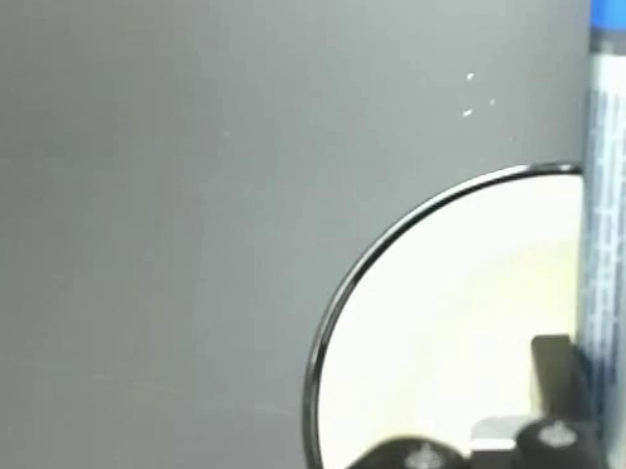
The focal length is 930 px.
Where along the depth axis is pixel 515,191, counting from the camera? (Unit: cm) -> From the lens, pixel 515,191 is about 17.7 centimetres away.
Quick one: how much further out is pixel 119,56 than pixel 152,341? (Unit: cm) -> Taking pixel 152,341 as the reference, pixel 119,56 is farther away by 4.3 centimetres.
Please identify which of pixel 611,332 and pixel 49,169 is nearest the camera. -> In this photo, of pixel 611,332 and pixel 49,169, the one closer to the camera is pixel 611,332.
